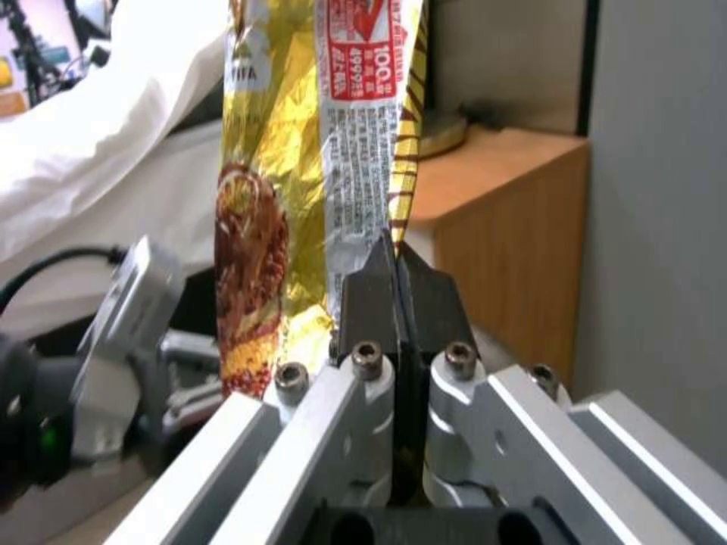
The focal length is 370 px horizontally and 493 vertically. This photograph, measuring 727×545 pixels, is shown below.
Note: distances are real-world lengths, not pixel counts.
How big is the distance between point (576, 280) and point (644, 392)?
0.565 ft

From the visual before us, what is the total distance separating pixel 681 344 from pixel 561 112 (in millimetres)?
317

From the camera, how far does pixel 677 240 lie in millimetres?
500

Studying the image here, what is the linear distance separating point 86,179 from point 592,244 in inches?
33.72

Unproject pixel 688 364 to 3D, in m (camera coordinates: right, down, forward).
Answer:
(0.470, 0.100, 0.528)

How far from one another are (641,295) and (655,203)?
0.113m

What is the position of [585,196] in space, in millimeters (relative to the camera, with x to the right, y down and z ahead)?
(343, -89, 569)

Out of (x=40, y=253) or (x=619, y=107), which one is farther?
(x=40, y=253)

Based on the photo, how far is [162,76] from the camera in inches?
26.24

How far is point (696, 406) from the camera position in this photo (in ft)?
1.756

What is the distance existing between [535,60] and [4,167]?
0.871 m

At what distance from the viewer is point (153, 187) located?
671 mm

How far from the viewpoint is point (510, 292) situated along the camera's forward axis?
533mm

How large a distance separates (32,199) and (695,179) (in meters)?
0.968

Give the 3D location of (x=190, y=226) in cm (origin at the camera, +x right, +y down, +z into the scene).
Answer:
(-33.3, -6.5, 69.9)

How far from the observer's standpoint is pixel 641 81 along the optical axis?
1.604 feet

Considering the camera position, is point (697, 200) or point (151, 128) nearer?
point (697, 200)

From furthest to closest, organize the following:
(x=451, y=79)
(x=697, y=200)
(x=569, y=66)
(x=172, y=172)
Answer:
(x=451, y=79) > (x=172, y=172) > (x=569, y=66) > (x=697, y=200)

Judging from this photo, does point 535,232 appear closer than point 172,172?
Yes

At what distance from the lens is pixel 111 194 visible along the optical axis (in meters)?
0.643

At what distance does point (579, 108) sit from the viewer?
572 millimetres

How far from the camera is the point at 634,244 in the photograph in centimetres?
55.2

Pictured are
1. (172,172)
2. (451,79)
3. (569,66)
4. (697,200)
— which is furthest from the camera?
(451,79)
